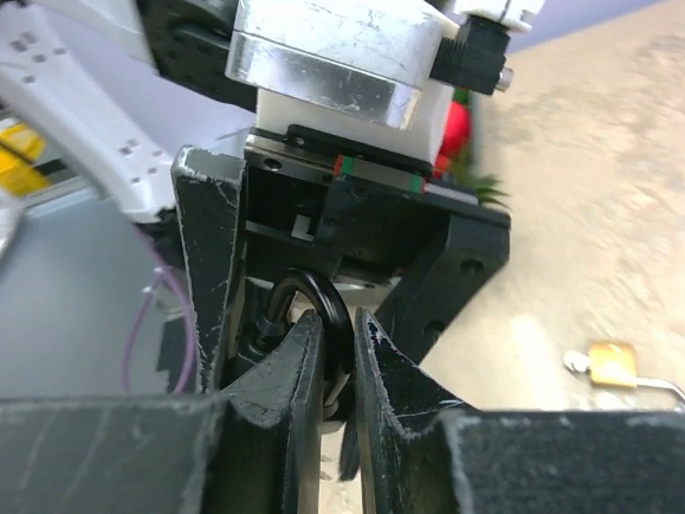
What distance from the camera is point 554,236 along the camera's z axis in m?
0.469

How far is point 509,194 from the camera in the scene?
518mm

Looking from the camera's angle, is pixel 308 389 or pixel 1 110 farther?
pixel 1 110

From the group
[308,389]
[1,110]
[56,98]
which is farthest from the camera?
[1,110]

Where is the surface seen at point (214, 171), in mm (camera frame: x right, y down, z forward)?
(-38, -25, 137)

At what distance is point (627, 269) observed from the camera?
423 millimetres

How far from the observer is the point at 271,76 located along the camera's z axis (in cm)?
9.4

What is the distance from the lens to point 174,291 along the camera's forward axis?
0.592 meters

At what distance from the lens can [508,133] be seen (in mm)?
574

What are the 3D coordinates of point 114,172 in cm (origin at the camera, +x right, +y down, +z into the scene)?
(-20.3, -7.5, 41.2)

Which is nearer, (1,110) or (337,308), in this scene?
(337,308)

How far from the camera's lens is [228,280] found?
163 millimetres

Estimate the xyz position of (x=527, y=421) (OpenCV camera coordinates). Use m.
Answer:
(0.013, 0.012, 0.033)

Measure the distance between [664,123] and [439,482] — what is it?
602 mm

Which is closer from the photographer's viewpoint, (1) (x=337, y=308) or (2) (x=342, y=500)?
(1) (x=337, y=308)

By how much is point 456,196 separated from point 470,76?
2.21 inches

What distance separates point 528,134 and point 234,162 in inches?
20.08

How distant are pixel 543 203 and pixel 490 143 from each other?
11.8 cm

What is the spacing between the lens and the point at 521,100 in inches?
23.66

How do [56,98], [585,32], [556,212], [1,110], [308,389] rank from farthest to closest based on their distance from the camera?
[1,110] → [585,32] → [556,212] → [56,98] → [308,389]

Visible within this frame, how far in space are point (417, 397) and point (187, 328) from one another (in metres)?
0.514

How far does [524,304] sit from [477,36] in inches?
14.98

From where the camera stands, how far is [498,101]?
615 millimetres
